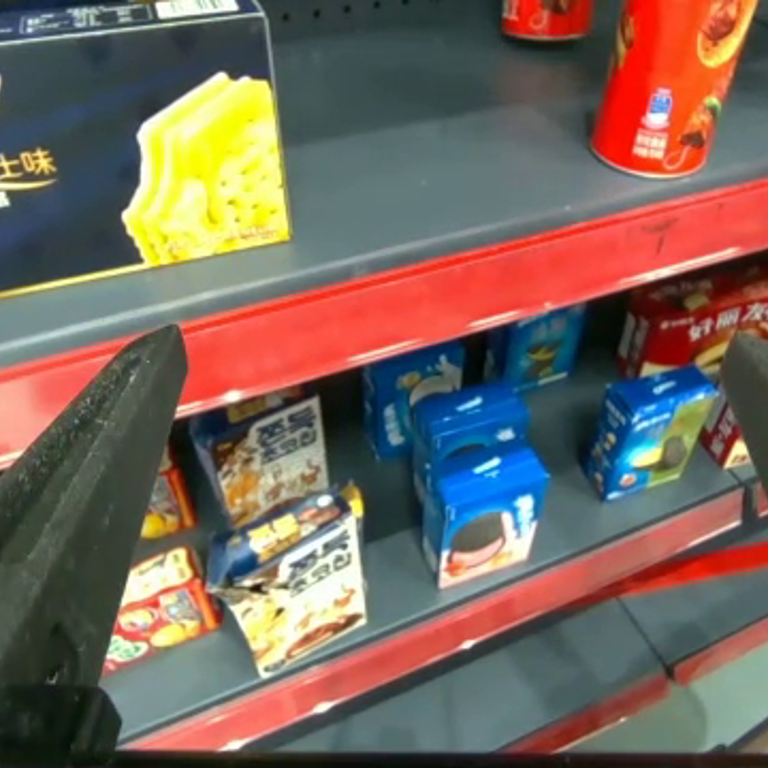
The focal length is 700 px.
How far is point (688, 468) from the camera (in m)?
0.750
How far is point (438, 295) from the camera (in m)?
0.332
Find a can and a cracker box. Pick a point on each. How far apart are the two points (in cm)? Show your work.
Can: pixel (681, 35), depth ~ 33.2 cm
Cracker box: pixel (54, 135), depth ~ 26.3 cm
Difference across the image ~ 27.6 cm
Depth difference = 33.2 - 26.3 = 6.9 cm
Total distance = sqrt(difference across the image**2 + depth difference**2) = sqrt(27.6**2 + 6.9**2) = 28.4 cm
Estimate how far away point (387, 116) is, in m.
0.431
